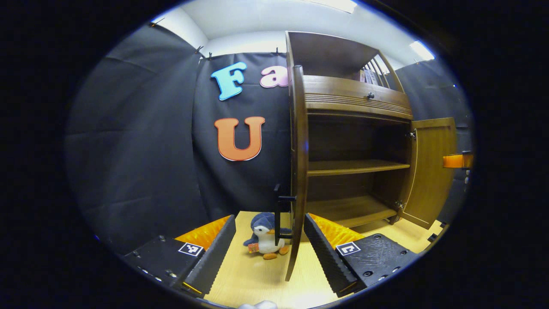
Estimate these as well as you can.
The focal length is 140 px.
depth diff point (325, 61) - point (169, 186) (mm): 83
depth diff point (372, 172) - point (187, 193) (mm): 100
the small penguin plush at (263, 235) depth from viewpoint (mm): 397
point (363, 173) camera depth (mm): 726
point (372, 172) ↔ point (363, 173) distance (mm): 90
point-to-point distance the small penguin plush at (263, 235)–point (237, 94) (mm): 861
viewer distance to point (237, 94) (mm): 767
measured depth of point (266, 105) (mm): 787
